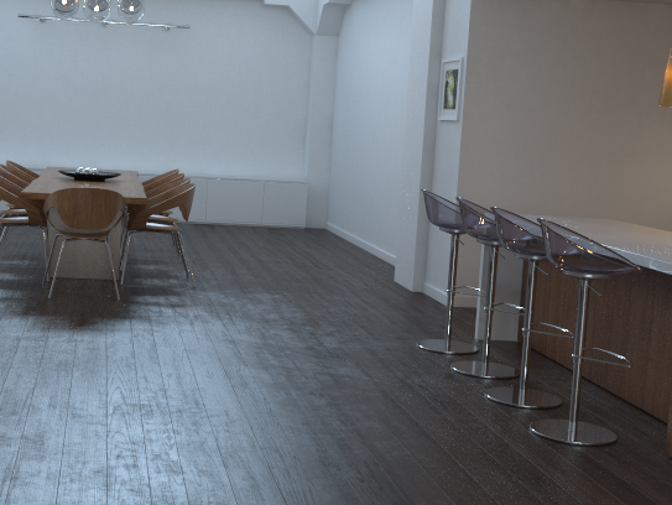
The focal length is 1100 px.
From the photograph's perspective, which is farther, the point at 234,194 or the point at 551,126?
the point at 234,194

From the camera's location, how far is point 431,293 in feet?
30.6

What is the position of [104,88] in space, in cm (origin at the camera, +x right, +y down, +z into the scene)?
(-303, -215, 1414)

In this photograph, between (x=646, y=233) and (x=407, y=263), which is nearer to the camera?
(x=646, y=233)

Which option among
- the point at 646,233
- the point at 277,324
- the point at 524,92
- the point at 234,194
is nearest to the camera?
the point at 646,233

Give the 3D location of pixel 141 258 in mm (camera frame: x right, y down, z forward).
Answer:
(-1876, 55, 10497)

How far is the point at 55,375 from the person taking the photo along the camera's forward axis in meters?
5.69

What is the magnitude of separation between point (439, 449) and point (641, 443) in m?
1.03

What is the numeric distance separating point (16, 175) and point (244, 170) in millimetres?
4568

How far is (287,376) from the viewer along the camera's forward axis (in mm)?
6081

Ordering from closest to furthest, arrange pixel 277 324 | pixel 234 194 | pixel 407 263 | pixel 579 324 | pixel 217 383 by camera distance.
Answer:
pixel 579 324
pixel 217 383
pixel 277 324
pixel 407 263
pixel 234 194

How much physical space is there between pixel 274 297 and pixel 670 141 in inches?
135

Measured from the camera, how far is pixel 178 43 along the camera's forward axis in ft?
46.8

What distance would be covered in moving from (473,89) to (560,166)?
0.95 meters

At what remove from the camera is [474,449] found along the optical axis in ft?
16.4

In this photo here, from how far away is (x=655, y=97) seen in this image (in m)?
9.06

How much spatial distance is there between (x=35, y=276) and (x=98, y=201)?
1.33 metres

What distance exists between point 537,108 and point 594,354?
2937 mm

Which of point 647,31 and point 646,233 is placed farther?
point 647,31

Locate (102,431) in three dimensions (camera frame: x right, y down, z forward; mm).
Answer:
(-1026, 785, 4777)

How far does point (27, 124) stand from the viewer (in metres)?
14.0

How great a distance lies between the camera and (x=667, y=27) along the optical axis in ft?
29.5

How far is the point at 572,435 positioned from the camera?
5.31 meters
